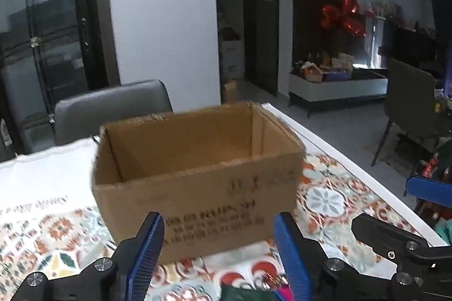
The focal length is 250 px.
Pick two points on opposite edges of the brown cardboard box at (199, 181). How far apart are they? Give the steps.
True size ≈ 20.0 cm
Opposite edges: (188, 112), (212, 253)
Size in pixels = √((212 - 188)² + (253 - 112)²) = 143 px
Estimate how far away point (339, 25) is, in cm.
220.7
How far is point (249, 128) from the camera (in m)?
0.394
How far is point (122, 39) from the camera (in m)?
1.161
